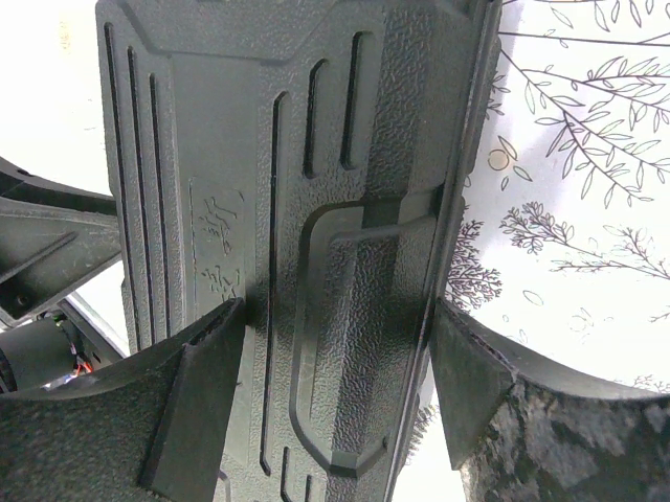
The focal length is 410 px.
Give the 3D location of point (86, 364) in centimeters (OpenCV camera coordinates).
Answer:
(-25.5, 11.0, 41.0)

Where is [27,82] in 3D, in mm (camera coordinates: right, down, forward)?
(-259, -145, 338)

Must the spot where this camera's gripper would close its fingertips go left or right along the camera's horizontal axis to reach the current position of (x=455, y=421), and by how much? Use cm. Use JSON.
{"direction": "right", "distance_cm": 3.2}

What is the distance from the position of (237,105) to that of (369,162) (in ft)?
0.160

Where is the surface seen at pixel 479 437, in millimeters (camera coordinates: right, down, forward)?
(32, 41, 91)

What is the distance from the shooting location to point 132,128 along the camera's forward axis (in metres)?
0.157

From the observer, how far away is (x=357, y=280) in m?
0.110

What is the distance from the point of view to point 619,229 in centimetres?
12.8

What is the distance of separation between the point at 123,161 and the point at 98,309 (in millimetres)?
262

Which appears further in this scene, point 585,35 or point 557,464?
point 585,35

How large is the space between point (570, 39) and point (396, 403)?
127 mm

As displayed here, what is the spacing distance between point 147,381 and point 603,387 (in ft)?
0.261

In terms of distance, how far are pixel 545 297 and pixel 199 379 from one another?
119 mm

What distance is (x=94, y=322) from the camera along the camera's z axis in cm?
39.2

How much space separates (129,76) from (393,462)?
0.171 metres

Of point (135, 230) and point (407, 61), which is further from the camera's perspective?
point (135, 230)

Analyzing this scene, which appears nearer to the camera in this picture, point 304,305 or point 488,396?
point 488,396

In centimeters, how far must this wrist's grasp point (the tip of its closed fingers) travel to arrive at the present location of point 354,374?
3.3

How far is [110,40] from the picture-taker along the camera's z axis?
15.0cm

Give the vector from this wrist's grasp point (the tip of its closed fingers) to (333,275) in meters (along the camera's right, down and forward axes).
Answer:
(-0.001, -0.013, -0.036)

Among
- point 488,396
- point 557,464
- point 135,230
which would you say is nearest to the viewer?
point 557,464

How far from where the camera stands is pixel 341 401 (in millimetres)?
126

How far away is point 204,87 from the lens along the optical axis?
12.8 cm

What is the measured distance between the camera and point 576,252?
0.136m

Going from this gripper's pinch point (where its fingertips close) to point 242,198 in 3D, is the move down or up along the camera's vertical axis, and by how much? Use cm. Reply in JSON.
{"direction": "up", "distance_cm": 3.7}

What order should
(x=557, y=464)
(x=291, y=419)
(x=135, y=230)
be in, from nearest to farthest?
(x=557, y=464), (x=291, y=419), (x=135, y=230)

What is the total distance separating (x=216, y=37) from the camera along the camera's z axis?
11.8 cm
